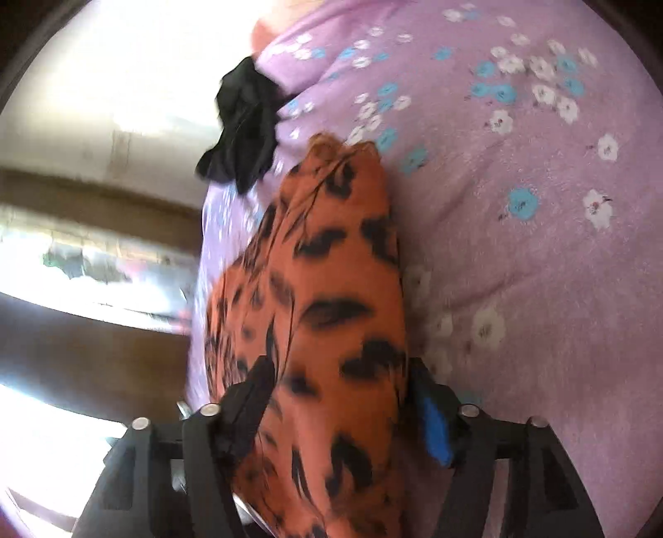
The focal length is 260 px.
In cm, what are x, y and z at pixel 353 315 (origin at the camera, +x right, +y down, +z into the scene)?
(0.9, 1.2, 11.9)

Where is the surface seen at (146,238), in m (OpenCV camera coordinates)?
(-0.835, -0.228, 0.890)

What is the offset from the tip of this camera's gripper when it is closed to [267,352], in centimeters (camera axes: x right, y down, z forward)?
(-4.1, 0.1, 1.6)

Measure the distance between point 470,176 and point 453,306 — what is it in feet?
0.266

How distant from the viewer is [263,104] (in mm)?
398

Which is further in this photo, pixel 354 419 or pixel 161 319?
pixel 161 319

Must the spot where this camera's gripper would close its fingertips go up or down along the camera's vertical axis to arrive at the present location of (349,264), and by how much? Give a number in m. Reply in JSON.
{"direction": "up", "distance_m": 0.050}

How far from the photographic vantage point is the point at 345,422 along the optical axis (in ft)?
0.318

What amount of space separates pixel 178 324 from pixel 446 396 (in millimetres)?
1112

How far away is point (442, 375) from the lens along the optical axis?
0.408 ft

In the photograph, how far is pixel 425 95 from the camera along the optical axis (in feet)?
0.524

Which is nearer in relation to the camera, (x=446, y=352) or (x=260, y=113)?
(x=446, y=352)

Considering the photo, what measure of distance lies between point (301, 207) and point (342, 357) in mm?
99

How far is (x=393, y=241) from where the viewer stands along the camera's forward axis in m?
0.142

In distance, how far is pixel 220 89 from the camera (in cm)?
44.1

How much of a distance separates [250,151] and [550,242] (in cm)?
49.2

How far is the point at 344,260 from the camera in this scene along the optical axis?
0.424 ft

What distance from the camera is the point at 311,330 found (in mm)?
120

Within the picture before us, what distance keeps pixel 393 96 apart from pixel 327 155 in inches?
4.45

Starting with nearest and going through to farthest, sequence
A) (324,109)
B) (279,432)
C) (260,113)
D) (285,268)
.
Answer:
(279,432)
(285,268)
(324,109)
(260,113)

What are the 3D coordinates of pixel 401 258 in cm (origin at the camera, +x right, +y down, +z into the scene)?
(4.4, -2.1, 16.2)

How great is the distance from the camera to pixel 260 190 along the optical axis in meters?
0.393

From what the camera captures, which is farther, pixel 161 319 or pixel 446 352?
pixel 161 319

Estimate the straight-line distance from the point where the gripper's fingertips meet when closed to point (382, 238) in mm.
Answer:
70

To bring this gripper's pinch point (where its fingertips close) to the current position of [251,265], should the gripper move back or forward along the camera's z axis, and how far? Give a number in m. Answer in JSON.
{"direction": "forward", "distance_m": 0.074}

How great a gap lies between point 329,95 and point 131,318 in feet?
3.437

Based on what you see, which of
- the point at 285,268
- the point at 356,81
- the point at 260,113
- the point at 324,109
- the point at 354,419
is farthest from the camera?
the point at 260,113
